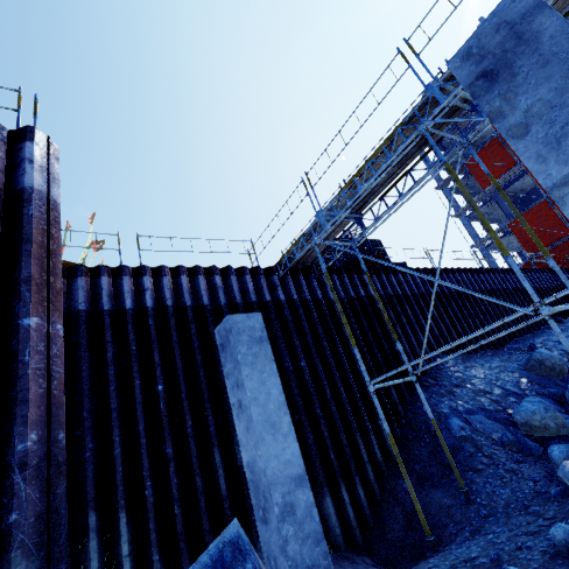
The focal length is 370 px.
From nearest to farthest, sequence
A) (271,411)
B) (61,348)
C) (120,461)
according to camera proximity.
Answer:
(61,348) → (271,411) → (120,461)

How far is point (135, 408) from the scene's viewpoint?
806cm

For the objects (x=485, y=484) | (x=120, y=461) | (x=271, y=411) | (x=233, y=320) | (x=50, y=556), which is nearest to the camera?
(x=50, y=556)

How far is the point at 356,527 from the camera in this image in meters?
9.22

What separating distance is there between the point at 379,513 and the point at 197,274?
7.63 metres

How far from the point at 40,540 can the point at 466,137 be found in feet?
31.1

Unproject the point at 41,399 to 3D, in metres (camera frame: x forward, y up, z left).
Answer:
(4.01, -1.22, 2.61)

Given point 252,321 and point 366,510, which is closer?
point 252,321

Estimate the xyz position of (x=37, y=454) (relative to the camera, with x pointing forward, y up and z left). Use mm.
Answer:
(3768, -1676, 2462)

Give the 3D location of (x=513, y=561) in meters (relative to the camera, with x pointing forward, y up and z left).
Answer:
(5.80, -4.01, -3.32)

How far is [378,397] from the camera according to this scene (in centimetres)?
1161

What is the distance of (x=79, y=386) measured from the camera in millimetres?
7761

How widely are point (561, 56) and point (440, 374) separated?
12219 mm

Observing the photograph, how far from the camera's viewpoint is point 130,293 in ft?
30.3

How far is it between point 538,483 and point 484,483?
102 centimetres

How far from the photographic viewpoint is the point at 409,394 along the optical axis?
1226 centimetres

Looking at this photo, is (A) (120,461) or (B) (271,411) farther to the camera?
(A) (120,461)

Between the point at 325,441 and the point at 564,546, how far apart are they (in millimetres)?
5353

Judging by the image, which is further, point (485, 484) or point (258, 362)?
point (485, 484)

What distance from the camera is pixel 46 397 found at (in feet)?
13.4

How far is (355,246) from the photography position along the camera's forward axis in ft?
35.9

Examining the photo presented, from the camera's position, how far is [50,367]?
4262mm

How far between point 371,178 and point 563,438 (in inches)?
306
